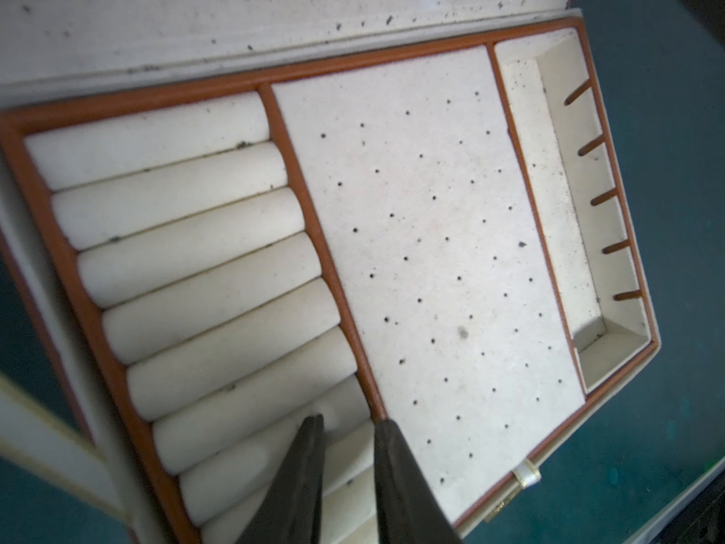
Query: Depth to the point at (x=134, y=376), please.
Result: 72 mm
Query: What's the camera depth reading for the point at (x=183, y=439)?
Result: 75 mm
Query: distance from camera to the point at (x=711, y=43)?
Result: 321 mm
